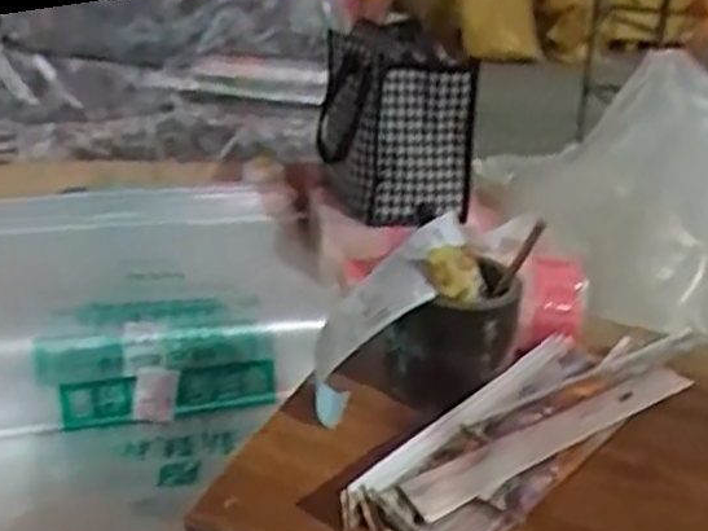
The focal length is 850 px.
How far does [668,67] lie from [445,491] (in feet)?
2.912

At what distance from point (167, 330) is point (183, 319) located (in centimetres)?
2.4

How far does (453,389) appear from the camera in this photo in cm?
60.8

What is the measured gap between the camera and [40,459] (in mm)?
1045

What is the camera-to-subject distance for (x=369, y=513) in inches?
20.04

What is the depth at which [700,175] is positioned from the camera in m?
1.230

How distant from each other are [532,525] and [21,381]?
754mm

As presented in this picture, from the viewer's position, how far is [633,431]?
1.972ft

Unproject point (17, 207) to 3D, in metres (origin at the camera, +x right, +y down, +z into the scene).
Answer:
(-0.497, -0.085, 1.256)

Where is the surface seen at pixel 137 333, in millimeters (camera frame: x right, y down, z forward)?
(-267, 84, 1051)

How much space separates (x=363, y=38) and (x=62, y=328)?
67.7 cm

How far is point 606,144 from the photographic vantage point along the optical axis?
49.97 inches

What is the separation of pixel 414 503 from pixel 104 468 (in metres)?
0.621

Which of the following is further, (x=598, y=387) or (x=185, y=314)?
(x=185, y=314)

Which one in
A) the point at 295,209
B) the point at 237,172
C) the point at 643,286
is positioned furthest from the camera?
the point at 237,172

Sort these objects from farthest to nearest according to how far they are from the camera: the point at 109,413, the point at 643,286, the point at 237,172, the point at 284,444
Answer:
1. the point at 237,172
2. the point at 643,286
3. the point at 109,413
4. the point at 284,444

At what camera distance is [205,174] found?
139.3 centimetres

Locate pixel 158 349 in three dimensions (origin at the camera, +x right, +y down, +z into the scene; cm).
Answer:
(-24.3, 10.4, 105.7)

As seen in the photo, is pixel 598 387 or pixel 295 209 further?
pixel 295 209

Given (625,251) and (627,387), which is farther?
(625,251)

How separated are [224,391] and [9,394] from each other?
26.7 centimetres

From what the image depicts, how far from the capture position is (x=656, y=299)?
4.083ft

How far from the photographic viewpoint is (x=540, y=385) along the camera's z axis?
63.8 cm
